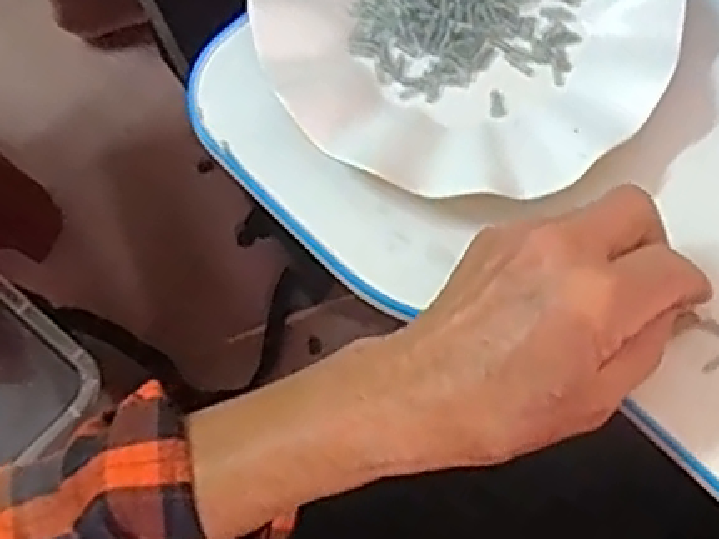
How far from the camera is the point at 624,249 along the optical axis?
1.071 ft

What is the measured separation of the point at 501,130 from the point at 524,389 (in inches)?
5.23

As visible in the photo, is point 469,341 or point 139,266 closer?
point 469,341

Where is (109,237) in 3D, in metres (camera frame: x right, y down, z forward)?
(-0.286, -0.038, 1.157)

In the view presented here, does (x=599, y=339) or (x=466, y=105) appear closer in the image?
(x=599, y=339)

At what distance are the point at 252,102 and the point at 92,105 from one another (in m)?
0.854

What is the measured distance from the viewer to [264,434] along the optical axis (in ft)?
1.104

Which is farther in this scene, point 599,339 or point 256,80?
point 256,80

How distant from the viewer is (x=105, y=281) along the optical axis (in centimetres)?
112.2

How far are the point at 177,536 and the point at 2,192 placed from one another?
2.718ft

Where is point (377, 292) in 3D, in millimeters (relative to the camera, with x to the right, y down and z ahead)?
(9, 10, 405)

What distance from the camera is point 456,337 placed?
1.061 ft

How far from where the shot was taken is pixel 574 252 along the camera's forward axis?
310mm

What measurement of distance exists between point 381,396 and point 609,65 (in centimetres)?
18.3

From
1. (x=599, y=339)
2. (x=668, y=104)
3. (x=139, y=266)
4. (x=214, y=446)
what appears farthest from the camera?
(x=139, y=266)

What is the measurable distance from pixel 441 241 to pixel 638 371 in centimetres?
9.9

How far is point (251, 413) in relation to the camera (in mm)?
347

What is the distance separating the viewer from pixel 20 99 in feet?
3.945

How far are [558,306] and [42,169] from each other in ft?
3.260

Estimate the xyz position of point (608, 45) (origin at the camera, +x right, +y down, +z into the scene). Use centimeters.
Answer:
(11.0, -10.0, 40.7)

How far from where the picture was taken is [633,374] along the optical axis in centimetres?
33.9

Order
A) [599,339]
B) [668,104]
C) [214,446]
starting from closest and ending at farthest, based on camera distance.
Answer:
[599,339], [214,446], [668,104]

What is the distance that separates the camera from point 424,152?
1.294ft
